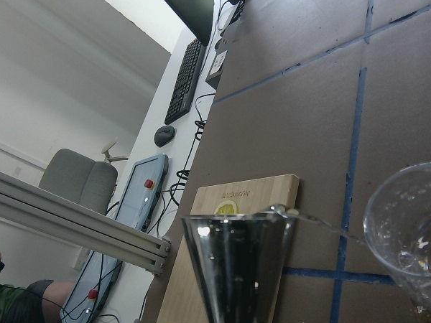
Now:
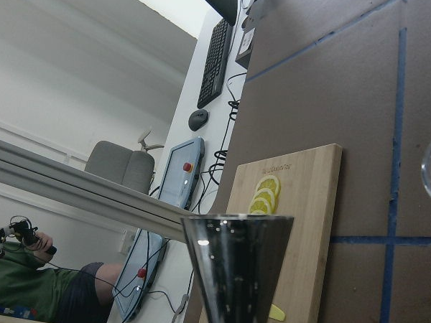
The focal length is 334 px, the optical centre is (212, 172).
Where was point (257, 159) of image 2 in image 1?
[218, 182]
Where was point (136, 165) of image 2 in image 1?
[97, 176]
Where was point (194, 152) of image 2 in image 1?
[157, 169]
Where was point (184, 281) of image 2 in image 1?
[136, 305]
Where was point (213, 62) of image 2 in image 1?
[184, 79]
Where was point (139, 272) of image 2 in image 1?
[90, 293]
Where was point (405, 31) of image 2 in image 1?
[365, 70]
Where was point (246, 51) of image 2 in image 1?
[216, 72]
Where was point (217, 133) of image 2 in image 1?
[182, 151]
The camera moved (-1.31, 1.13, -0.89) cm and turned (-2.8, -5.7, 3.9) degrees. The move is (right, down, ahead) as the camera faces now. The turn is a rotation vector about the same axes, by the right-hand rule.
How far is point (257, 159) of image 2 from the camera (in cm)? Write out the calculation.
In image 1: (218, 182)
Lens distortion: small
Corrected for the turn = (218, 182) rotated by (2.8, 5.7, -3.9) degrees = (251, 164)
Parallax in x = 251 - 257 = -6 px, too small to triangulate
Depth by eye: about 67.4 cm
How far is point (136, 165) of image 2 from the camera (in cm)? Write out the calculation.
In image 1: (97, 176)
Lens distortion: small
Corrected for the turn = (97, 176) rotated by (2.8, 5.7, -3.9) degrees = (133, 166)
Parallax in x = 133 - 136 = -3 px, too small to triangulate
Depth by eye: about 228.1 cm
